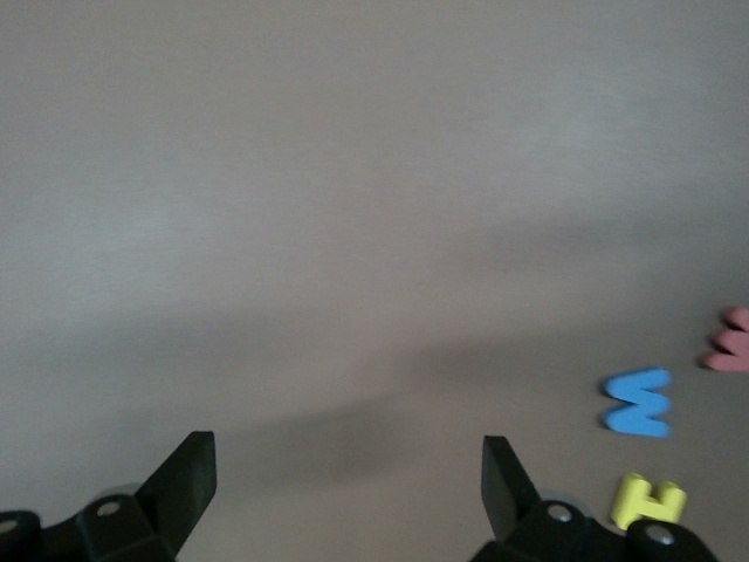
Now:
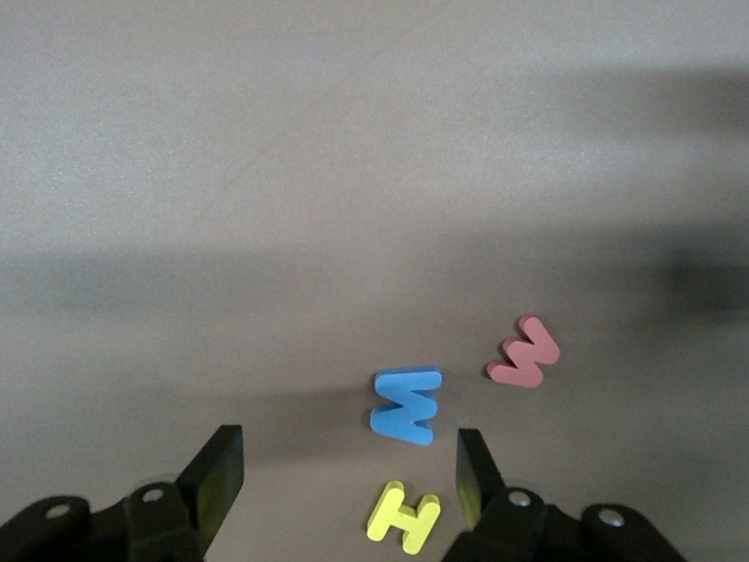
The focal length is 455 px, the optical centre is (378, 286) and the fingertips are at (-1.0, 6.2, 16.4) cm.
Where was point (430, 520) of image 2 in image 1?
[676, 505]
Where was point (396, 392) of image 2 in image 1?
[627, 392]
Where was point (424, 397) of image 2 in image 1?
[653, 393]
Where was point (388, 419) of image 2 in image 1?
[624, 416]
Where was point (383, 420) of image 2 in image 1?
[619, 418]
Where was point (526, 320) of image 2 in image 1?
[733, 311]
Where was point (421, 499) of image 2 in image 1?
[659, 487]
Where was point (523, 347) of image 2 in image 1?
[736, 335]
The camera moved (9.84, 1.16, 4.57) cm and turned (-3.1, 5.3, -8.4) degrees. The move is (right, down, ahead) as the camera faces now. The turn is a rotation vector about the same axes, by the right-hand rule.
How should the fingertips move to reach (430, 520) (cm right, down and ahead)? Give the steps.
In image 1: (676, 505)
Lens distortion: small
With the camera's turn undone = (676, 505) rotated by (3.1, -5.3, 8.4) degrees = (583, 500)
Shift in x = 583 - 430 = 153 px
Pixels from centre = 583 - 378 = 205 px
Depth = (focal length * move right - pixels from centre * move ahead) / shift = (455 * 9.84 - 205 * 4.57) / 153 = (4477.2 - 936.85) / 153 = 3540.35 / 153 = 23.1 cm
Right of the camera = (x - centre x) * depth / focal length = (430 - 378) * 23.1 / 455 = 2.6 cm
Down from the camera = (y - centre y) * depth / focal length = (520 - 286) * 23.1 / 455 = 11.9 cm
From the fingertips = (right, down, depth) - fingertips = (2.6, 11.9, 23.1) - (-1.0, 6.2, 16.4) = (3.6, 5.7, 6.7) cm
Would closing now pinch that exact spot? no
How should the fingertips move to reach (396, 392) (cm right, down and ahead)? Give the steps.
In image 1: (627, 392)
Lens distortion: small
With the camera's turn undone = (627, 392) rotated by (3.1, -5.3, 8.4) degrees = (557, 393)
Shift in x = 557 - 396 = 161 px
Pixels from centre = 557 - 378 = 179 px
Depth = (focal length * move right - pixels from centre * move ahead) / shift = (455 * 9.84 - 179 * 4.57) / 161 = (4477.2 - 818.03) / 161 = 3659.17 / 161 = 22.7 cm
Right of the camera = (x - centre x) * depth / focal length = (396 - 378) * 22.7 / 455 = 0.9 cm
Down from the camera = (y - centre y) * depth / focal length = (392 - 286) * 22.7 / 455 = 5.3 cm
From the fingertips = (right, down, depth) - fingertips = (0.9, 5.3, 22.7) - (-1.0, 6.2, 16.4) = (1.9, -0.9, 6.3) cm
Would closing now pinch that exact spot? no
